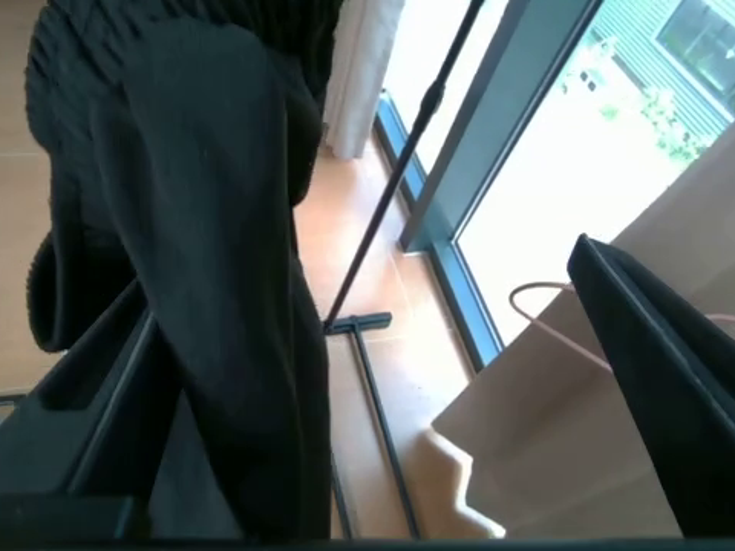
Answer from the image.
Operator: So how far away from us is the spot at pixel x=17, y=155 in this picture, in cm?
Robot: 147.7 cm
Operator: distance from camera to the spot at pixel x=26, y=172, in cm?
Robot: 145.1 cm
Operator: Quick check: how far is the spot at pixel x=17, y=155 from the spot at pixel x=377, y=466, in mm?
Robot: 1413 mm
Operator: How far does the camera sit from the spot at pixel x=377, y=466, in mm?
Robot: 1259 mm
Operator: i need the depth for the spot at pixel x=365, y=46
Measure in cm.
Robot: 142.1 cm
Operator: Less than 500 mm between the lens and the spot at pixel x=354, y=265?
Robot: No
